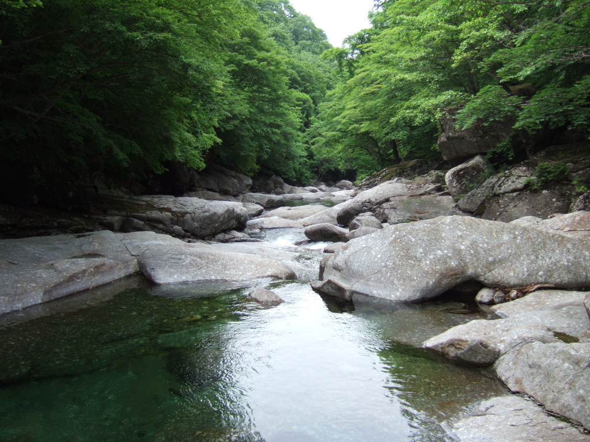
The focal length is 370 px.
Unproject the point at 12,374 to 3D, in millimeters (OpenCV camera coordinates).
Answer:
(-2630, 1437, 3434)

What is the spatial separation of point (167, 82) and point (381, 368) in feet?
20.3

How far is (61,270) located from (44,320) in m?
1.44

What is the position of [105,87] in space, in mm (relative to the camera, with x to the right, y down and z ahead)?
(-4257, -3000, 8281)

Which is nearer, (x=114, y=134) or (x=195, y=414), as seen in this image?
(x=195, y=414)

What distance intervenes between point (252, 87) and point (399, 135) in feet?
35.6

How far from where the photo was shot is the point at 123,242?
791cm

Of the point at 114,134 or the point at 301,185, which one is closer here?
the point at 114,134

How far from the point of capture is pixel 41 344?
4.10 meters

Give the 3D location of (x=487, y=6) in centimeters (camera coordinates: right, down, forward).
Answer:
(462, -517, 884)

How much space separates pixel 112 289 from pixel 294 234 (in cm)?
788

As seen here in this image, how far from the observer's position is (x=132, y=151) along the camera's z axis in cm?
989

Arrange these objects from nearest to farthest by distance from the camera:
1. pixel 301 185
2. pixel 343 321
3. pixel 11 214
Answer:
pixel 343 321
pixel 11 214
pixel 301 185

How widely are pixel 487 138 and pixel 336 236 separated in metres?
5.94

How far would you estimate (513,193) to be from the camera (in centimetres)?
989

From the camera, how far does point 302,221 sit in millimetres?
15664

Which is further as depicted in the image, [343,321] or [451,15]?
[451,15]

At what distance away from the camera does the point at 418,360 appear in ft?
12.4

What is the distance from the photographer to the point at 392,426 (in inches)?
110

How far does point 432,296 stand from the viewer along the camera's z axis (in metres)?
5.57

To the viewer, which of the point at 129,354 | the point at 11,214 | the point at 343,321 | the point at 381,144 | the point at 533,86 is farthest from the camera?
the point at 381,144

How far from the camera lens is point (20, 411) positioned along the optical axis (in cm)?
290

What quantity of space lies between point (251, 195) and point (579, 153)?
18.0 meters
